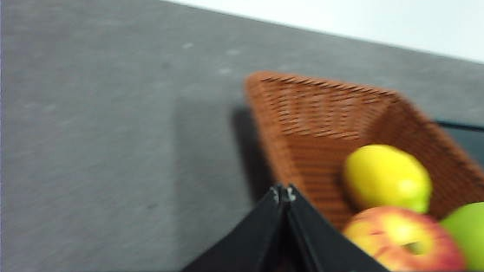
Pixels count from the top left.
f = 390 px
To center on the lemon near x=387, y=178, the arm must translate right.
To center on the basket near x=323, y=118, the arm must translate right.
To center on the red apple near x=403, y=240, the arm must translate right.
Counting only the direction the gripper points, the red apple near x=403, y=240 is ahead of the jaw tips by 6.7 cm.
